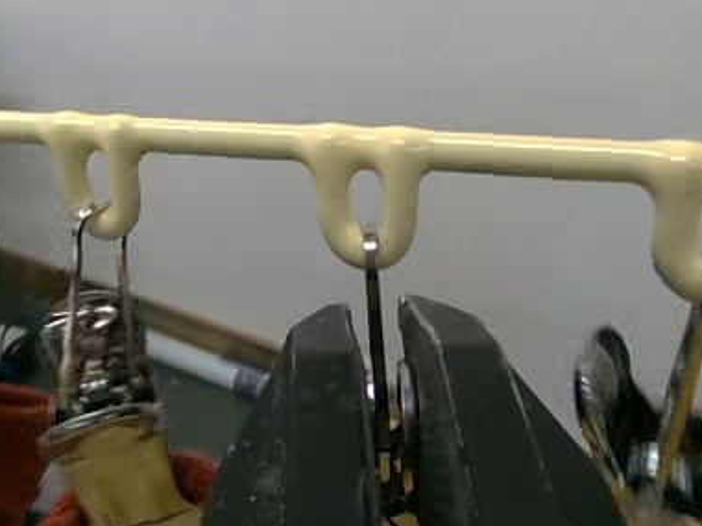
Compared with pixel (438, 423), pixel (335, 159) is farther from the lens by 3 cm.
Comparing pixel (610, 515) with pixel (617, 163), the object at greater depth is pixel (617, 163).
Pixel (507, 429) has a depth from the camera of 7 cm.
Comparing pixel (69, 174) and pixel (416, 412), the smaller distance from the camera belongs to pixel (416, 412).
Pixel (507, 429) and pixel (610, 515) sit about 1 cm from each other.
